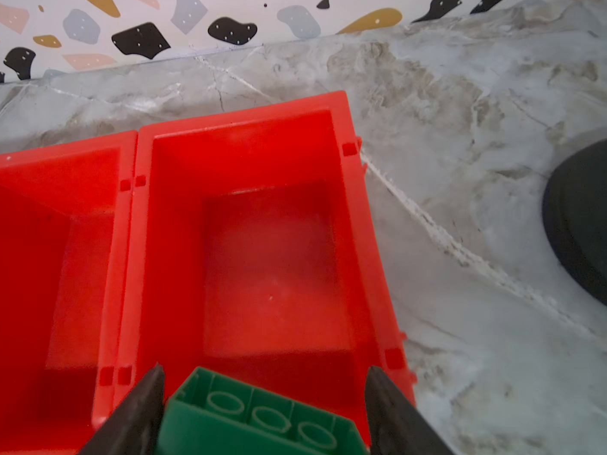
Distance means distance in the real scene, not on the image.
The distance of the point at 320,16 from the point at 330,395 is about 30.3 centimetres.
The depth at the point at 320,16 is 28.0 centimetres.
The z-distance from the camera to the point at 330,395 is 18.1 centimetres.
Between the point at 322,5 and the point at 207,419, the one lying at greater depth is the point at 322,5.
